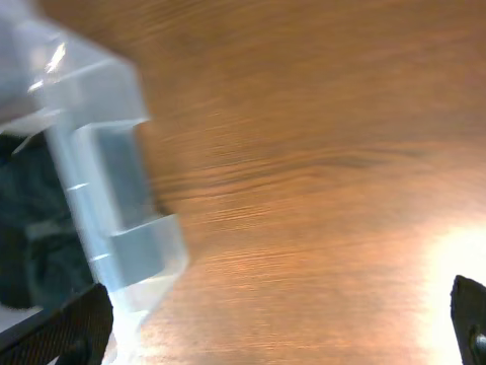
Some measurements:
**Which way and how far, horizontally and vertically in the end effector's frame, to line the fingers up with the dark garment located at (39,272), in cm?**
Left: 23.6 centimeters and down: 15.3 centimeters.

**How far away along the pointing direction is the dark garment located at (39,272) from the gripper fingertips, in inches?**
~7.6 inches.

